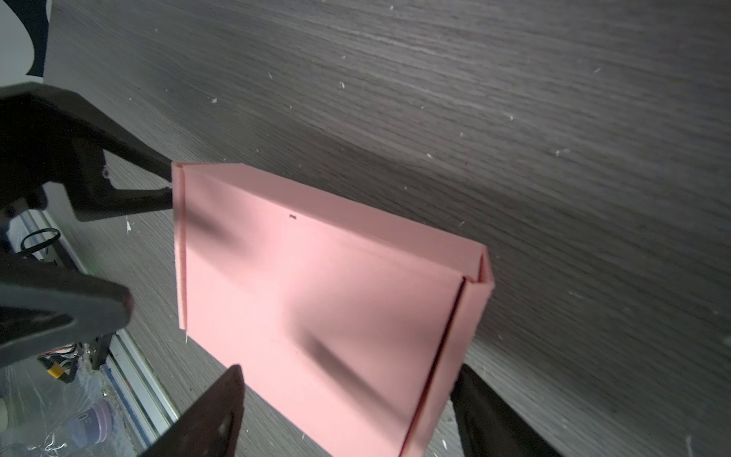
Prompt: i need the depth for the box near (316, 296)
(Unit: m)
Response: 0.104 m.

Prompt: How much depth separates point (453, 267) from point (183, 301)? (Unit: m)
Response: 0.077 m.

Prompt: Between the box near (316, 296) and point (323, 243), how far is it? (Unit: m)
Response: 0.022 m.

Prompt: How do point (323, 243) and point (502, 421) compare, which is closer to the camera?
Response: Point (502, 421).

Prompt: Find the distance between point (348, 238) and the camera. (Unit: m)
Response: 0.093 m.

Prompt: Depth estimate for point (534, 106), please. (Unit: m)
Response: 0.113 m.

Prompt: I'd like the distance from the camera to point (61, 254). (Unit: m)
Response: 0.360 m.

